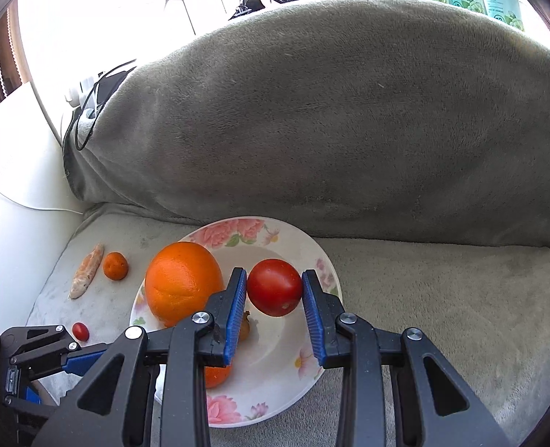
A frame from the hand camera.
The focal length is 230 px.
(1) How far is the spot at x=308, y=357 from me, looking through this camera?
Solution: Around 118 millimetres
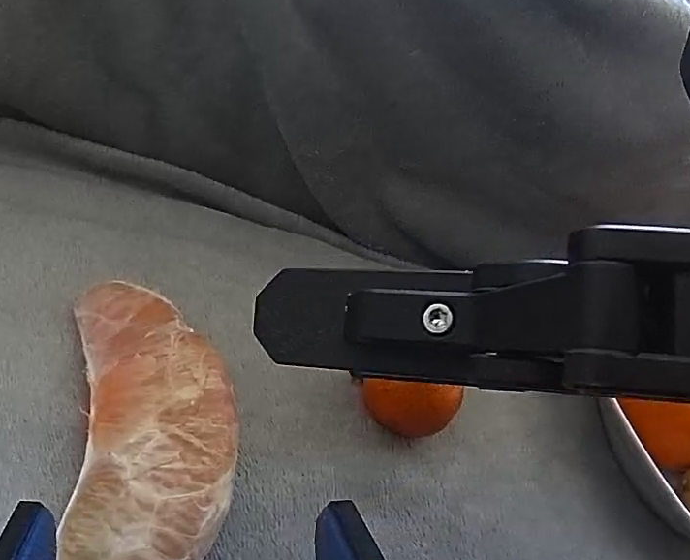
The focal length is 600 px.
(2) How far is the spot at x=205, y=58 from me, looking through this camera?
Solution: Around 224 millimetres
